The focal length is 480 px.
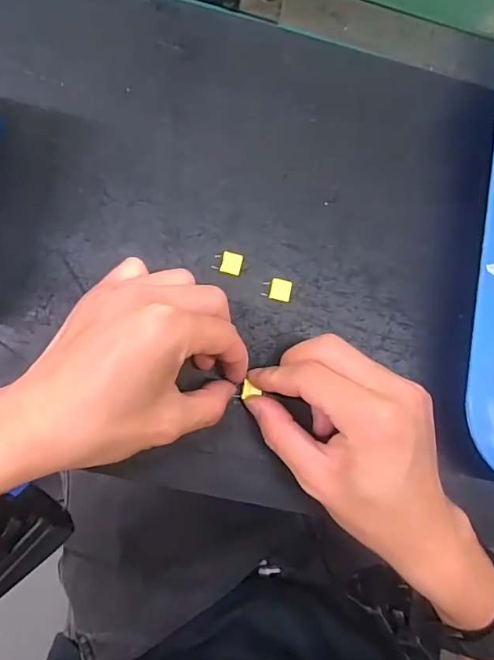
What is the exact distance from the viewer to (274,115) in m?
0.319

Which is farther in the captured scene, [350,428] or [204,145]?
[204,145]

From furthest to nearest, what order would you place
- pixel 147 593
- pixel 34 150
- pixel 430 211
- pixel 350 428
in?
1. pixel 147 593
2. pixel 430 211
3. pixel 34 150
4. pixel 350 428

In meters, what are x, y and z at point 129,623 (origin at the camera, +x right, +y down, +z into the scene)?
(-0.101, 0.250, 0.410)

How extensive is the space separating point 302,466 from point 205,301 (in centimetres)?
10.6

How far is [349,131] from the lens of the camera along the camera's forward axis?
0.325 meters

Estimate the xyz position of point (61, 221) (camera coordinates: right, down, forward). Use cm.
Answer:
(-11.6, -6.8, 29.1)

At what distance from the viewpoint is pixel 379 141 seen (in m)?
0.329

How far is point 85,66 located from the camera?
30.3 centimetres

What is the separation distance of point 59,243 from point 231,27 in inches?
7.37

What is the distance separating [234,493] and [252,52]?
0.291 meters

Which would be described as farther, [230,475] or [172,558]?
[172,558]

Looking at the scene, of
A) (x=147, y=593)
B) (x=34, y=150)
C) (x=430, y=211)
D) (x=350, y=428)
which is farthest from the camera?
(x=147, y=593)

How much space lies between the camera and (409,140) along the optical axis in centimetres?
33.6

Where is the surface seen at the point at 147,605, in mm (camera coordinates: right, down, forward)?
(-86, 237, 414)

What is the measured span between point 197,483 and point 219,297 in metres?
0.119

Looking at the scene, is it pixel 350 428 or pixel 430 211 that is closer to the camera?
pixel 350 428

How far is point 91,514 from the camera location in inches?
16.33

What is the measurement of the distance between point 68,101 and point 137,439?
0.221 meters

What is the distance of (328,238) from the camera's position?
1.045 feet

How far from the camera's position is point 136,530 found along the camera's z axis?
1.377ft

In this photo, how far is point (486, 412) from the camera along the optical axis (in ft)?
0.929

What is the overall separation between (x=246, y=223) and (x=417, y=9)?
0.681ft
